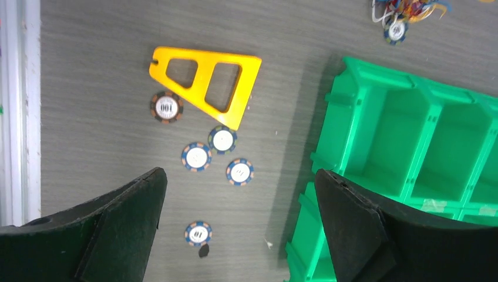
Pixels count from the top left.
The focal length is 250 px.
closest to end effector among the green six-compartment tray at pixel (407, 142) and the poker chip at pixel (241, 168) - The poker chip.
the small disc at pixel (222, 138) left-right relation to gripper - Left.
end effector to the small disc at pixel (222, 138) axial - 146 mm.
